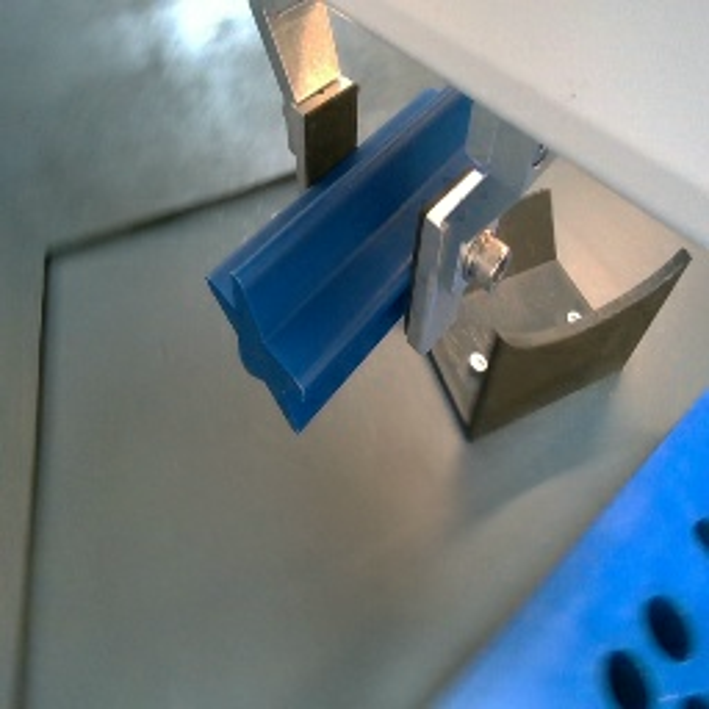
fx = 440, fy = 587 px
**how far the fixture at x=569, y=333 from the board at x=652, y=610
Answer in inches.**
Estimated: 4.0 in.

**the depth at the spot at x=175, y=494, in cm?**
The camera is 25.1 cm from the spot at x=175, y=494.

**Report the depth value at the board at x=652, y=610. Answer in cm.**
It's about 17.6 cm away.

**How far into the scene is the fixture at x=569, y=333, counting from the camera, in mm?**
It's roughly 229 mm from the lens.

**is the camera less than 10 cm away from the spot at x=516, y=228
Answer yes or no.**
no

